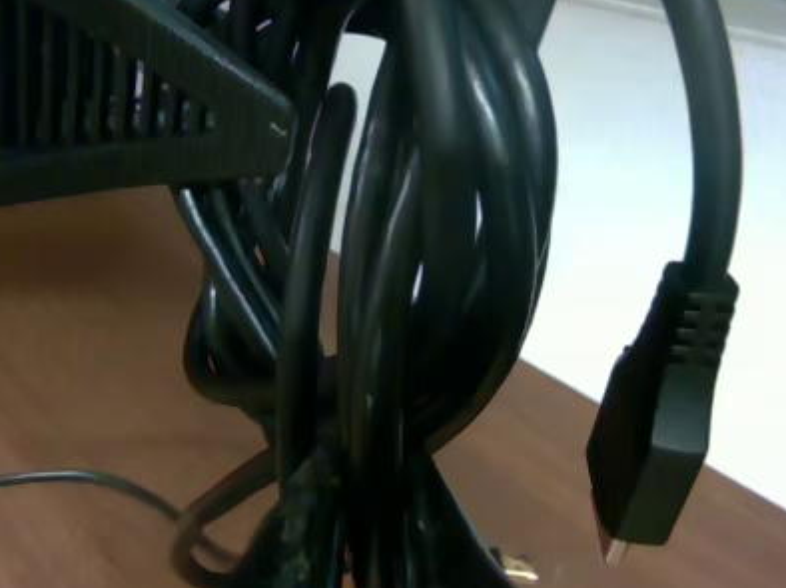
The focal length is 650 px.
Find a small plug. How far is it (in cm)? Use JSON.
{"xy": [649, 439], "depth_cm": 9.9}
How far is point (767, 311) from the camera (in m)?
0.518
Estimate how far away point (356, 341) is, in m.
0.090
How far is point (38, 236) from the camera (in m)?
0.809
